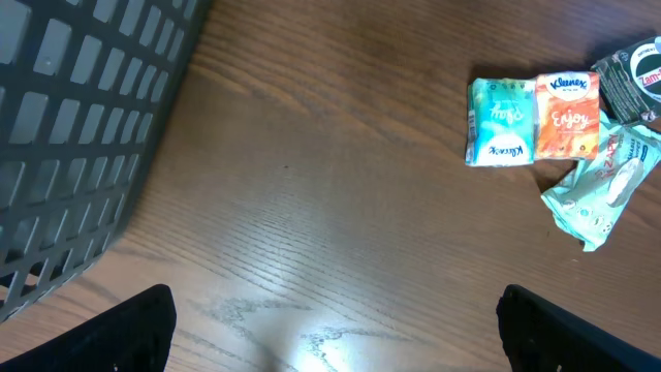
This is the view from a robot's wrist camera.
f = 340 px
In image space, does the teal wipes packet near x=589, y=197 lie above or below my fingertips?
above

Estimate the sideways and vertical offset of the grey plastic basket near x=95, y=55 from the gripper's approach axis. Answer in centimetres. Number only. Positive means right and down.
(-13.1, -5.7)

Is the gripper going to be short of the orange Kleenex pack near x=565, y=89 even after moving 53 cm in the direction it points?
no

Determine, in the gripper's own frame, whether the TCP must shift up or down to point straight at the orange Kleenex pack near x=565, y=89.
up

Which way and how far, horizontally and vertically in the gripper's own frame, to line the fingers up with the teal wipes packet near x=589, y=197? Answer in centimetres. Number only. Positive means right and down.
(21.8, 6.1)

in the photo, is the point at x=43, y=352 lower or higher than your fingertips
lower

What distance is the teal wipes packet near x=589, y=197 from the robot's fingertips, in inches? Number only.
11.4

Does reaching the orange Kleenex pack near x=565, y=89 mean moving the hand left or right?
right

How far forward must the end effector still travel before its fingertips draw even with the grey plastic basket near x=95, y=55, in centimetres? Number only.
12.6

